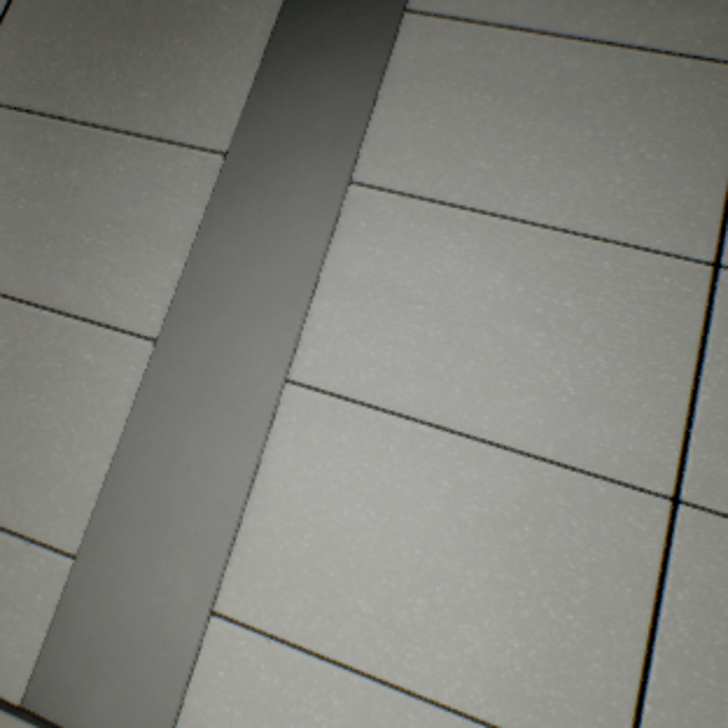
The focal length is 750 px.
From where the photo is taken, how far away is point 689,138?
1.75 meters

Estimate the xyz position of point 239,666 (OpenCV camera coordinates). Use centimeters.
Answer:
(-25, 57, 148)

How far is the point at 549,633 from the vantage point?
1510mm

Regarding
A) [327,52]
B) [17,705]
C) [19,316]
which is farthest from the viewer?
[327,52]

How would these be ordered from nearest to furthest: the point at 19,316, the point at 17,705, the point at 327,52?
the point at 17,705 < the point at 19,316 < the point at 327,52

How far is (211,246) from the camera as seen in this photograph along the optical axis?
5.40 ft

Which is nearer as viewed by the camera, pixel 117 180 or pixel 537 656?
pixel 537 656

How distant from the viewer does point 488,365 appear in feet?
5.33

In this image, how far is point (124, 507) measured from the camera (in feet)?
4.96

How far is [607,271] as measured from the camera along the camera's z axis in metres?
1.67

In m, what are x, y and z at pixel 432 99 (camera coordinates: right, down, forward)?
(0.15, -0.63, 1.77)

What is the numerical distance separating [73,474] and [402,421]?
2.33ft

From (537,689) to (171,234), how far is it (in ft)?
3.83

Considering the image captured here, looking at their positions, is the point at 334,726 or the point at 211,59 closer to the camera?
the point at 334,726

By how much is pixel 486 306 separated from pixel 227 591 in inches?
31.2

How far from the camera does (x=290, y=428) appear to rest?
1586mm

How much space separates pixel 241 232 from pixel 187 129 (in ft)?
1.09

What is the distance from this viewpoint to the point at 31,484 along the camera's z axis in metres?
1.55

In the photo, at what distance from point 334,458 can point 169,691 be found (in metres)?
0.54

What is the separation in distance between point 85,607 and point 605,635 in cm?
97

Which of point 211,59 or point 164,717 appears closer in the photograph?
point 164,717

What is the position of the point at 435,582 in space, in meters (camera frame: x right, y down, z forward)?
(0.12, 0.41, 1.53)

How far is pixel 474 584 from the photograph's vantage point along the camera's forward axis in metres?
1.53
